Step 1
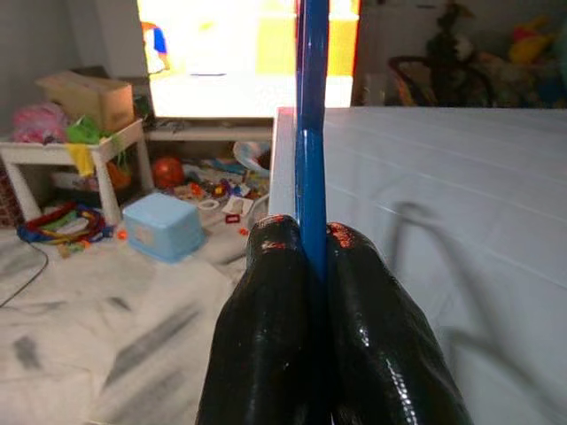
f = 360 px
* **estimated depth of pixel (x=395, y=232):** 13 inches
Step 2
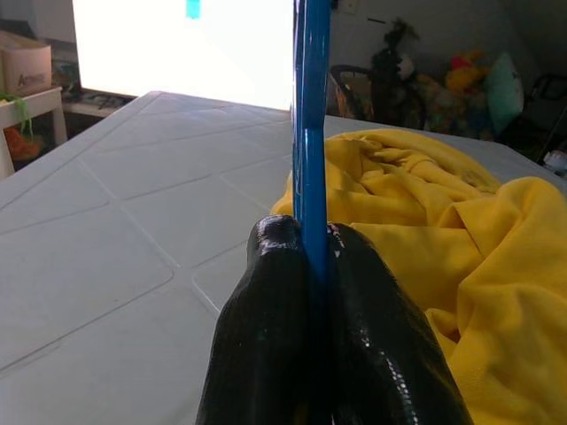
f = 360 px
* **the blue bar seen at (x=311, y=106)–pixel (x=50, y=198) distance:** 11 inches
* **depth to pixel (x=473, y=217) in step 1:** 14 inches
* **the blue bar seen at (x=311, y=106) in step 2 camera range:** 4 inches
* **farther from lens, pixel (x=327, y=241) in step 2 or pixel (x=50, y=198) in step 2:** pixel (x=50, y=198) in step 2
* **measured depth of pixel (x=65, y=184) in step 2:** 12 inches
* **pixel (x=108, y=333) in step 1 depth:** 45 inches
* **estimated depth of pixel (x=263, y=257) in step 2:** 3 inches
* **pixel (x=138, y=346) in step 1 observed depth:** 44 inches
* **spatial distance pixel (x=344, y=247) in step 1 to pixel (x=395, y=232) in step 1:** 10 inches
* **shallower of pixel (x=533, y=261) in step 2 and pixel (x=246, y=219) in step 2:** pixel (x=533, y=261) in step 2
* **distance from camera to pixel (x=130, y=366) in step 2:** 7 inches
